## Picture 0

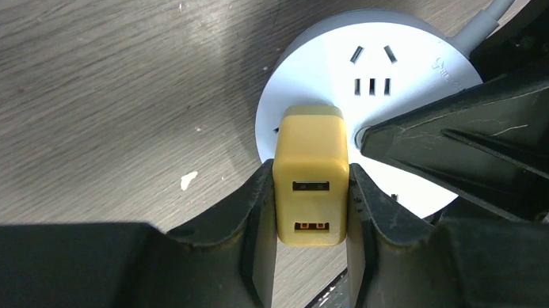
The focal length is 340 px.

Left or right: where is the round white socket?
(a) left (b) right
(b) right
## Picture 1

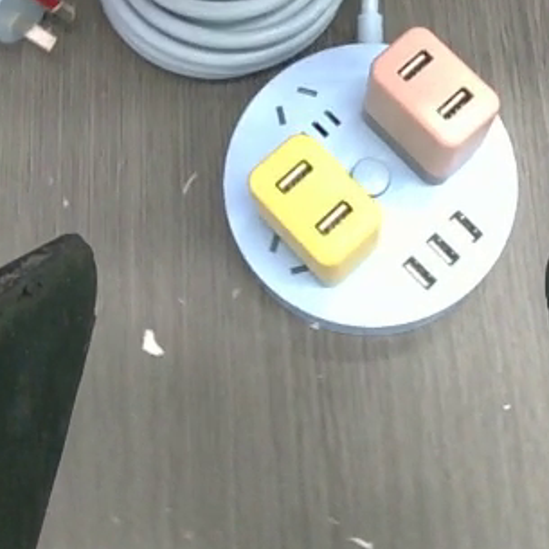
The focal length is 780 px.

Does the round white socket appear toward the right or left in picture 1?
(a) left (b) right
(b) right
